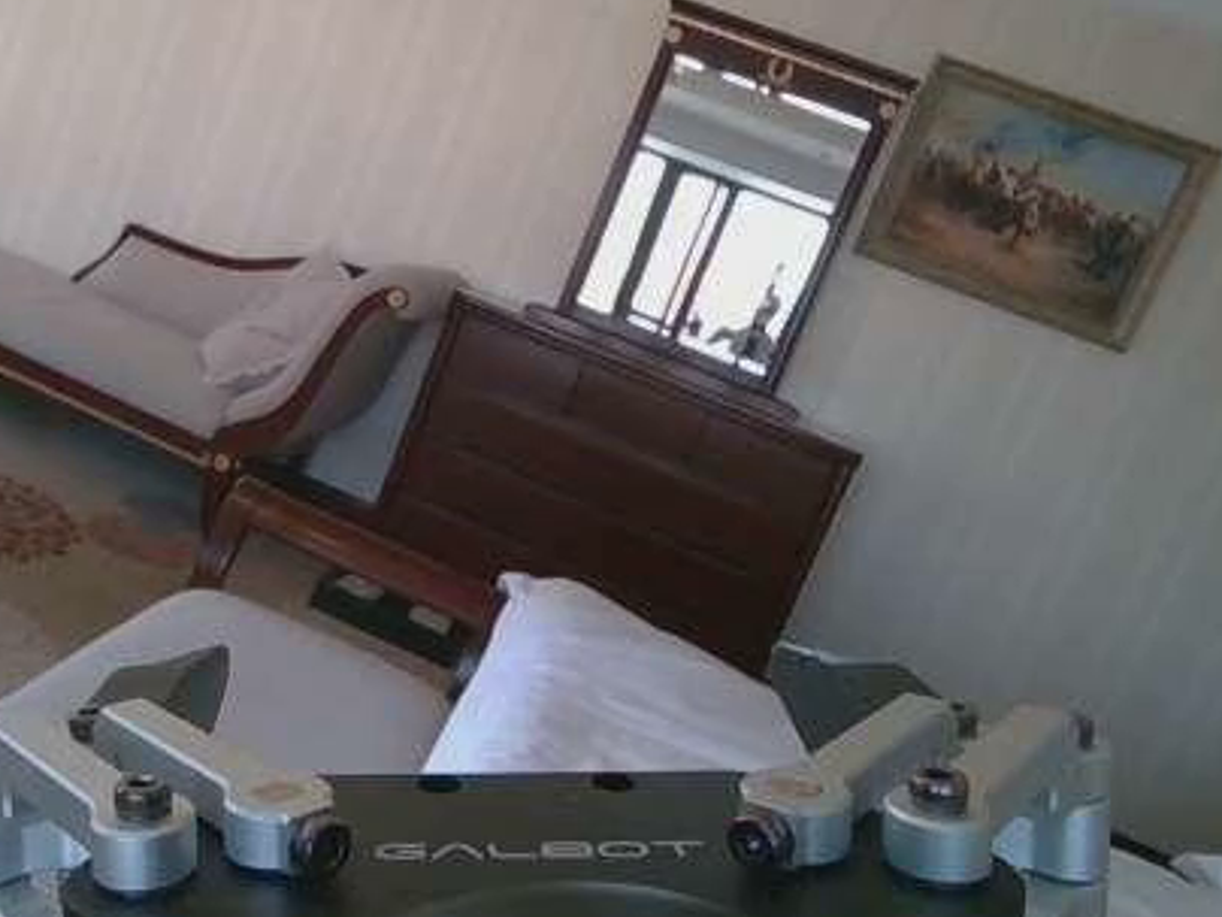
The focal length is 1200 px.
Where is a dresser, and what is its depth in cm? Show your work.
Pixel: (570, 455)
Edges: (417, 406), (813, 558)
Apparent size = sqrt((813 - 417)^2 + (558 - 406)^2) = 424 px
Real size ≈ 113.8 cm
Depth = focal length * real size / apparent size = 1200 * 113.8 / 424 = 322.1 cm
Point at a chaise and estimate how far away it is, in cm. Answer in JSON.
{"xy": [107, 337], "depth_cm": 335.8}
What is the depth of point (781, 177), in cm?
349.8
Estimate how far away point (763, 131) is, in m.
3.494
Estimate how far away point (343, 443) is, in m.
3.823
